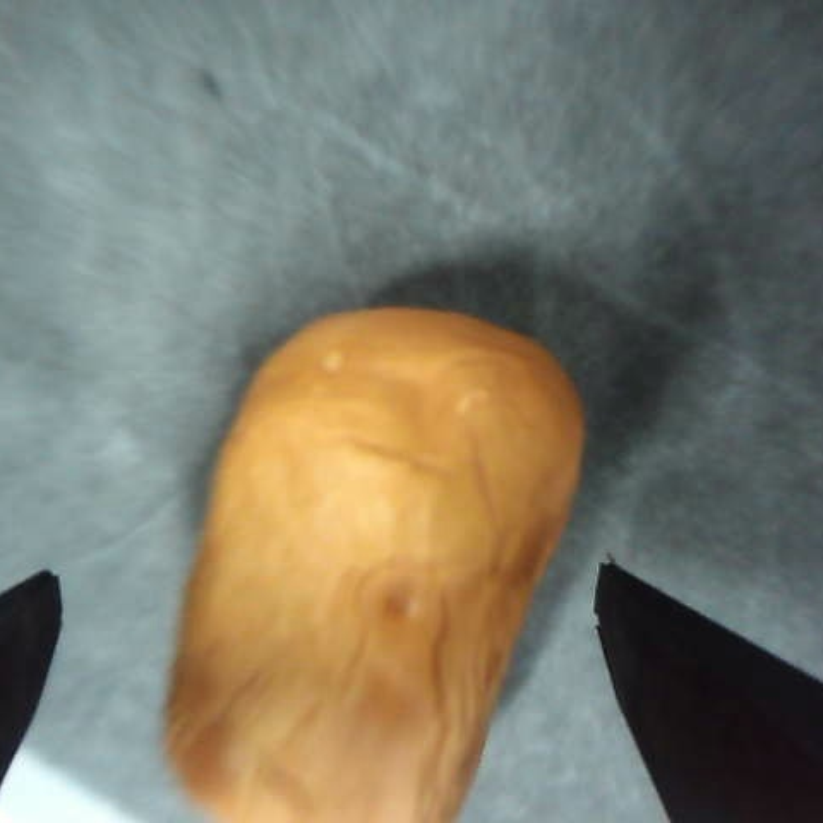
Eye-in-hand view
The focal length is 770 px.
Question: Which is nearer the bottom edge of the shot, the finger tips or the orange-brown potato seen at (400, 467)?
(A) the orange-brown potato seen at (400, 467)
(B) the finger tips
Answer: (B)

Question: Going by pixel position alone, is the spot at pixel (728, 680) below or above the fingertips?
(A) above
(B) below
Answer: (B)

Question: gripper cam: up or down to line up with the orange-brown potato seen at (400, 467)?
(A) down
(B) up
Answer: (B)

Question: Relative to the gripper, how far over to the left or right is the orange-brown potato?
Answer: 0.7 centimetres right

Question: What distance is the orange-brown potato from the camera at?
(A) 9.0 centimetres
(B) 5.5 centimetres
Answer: (A)

